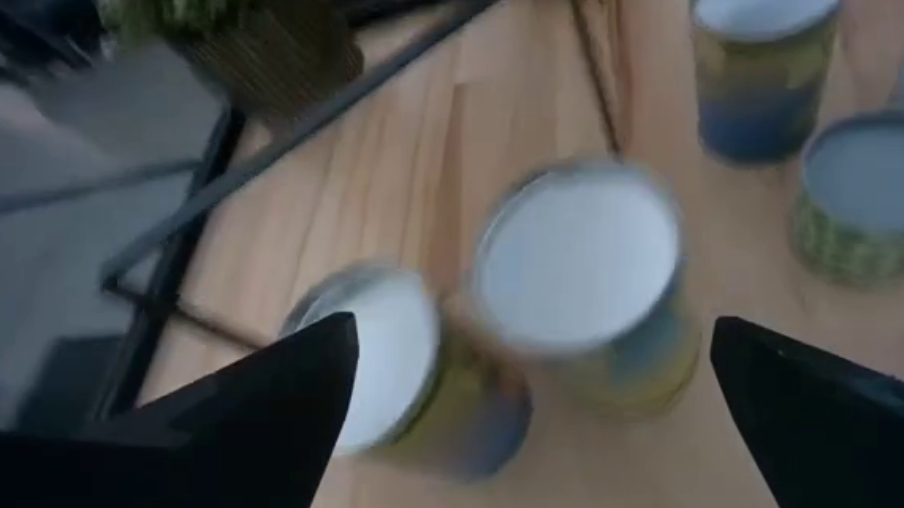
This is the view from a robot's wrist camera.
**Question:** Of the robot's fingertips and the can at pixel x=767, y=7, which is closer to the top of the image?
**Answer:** The can at pixel x=767, y=7 is nearer the top of the image than the robot's fingertips.

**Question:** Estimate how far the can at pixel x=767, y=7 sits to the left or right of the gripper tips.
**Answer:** Roughly 110 millimeters right for the can at pixel x=767, y=7.

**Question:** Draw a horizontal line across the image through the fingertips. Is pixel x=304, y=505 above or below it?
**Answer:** In the image, pixel x=304, y=505 is below the fingertips.

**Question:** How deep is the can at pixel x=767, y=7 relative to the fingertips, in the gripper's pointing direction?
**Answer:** Approximately 159 millimeters.

